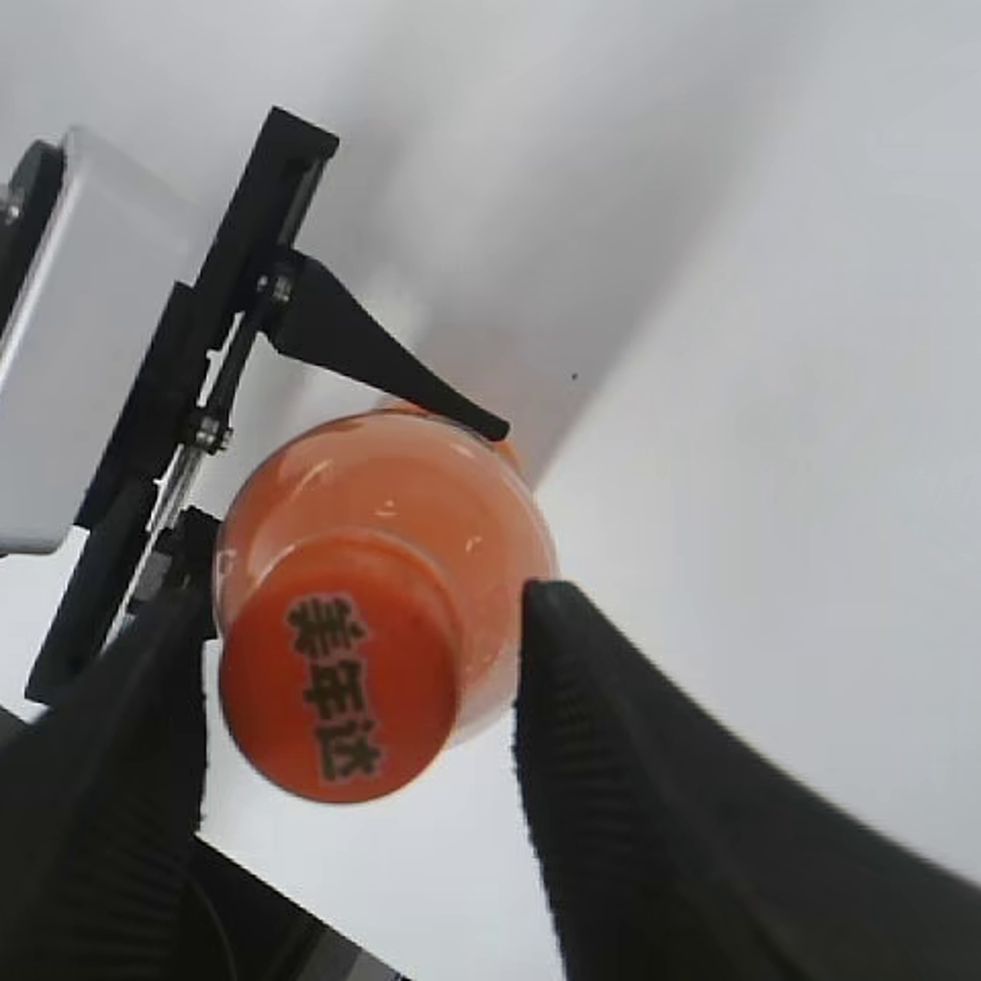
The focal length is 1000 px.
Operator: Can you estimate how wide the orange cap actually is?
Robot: 0.03 m
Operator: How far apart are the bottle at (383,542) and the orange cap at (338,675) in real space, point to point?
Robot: 0.02 m
